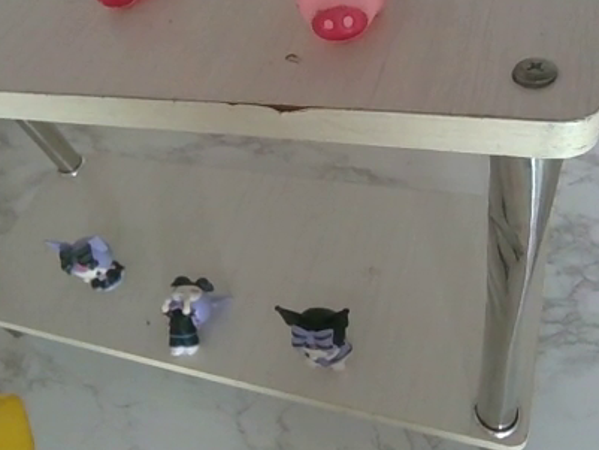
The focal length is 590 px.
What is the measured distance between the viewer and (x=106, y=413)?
0.526m

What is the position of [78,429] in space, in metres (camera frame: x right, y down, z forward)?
(-0.193, 0.178, 0.523)

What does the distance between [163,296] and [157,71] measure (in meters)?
0.322

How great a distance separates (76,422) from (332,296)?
10.14 inches

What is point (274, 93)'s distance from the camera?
18.8 centimetres

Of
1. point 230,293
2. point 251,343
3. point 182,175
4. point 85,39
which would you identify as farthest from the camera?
point 182,175

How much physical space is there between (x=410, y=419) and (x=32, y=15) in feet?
1.071

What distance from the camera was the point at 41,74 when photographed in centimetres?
22.8

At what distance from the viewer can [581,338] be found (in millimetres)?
468

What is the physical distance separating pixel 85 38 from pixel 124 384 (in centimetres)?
37.9

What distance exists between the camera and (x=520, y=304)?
0.238 m

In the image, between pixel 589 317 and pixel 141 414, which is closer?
pixel 589 317

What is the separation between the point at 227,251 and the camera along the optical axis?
20.38 inches

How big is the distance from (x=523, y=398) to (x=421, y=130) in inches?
10.95

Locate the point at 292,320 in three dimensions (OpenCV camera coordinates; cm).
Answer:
(-0.5, 6.5, 40.6)

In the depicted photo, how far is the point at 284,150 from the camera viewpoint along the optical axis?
66.8 cm

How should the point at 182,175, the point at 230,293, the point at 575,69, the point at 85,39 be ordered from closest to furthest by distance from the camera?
the point at 575,69, the point at 85,39, the point at 230,293, the point at 182,175

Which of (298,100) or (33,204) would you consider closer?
(298,100)

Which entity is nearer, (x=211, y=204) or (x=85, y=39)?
(x=85, y=39)

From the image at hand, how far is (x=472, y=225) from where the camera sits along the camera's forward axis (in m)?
0.475

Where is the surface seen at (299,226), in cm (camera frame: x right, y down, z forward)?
(0.0, 0.1, 51.6)

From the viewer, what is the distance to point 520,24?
18.1 centimetres

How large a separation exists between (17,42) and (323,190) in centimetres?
32.2
